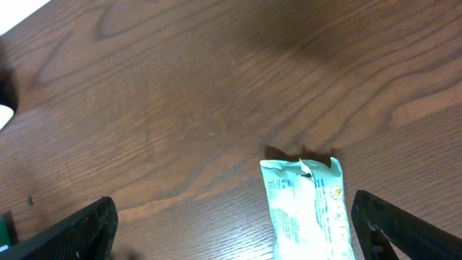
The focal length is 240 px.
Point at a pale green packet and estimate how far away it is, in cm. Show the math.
Position in the image: (304, 185)
Opposite edges: (270, 215), (344, 204)
Size in the image = sqrt((344 - 270)**2 + (215 - 204)**2) = 75 px
Real size ~ 6.8 cm
Distance = focal length * real size / size in the image = 240 * 6.8 / 75 = 21.8 cm
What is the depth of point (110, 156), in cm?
31.0
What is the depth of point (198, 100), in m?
0.278
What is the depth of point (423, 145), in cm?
21.6
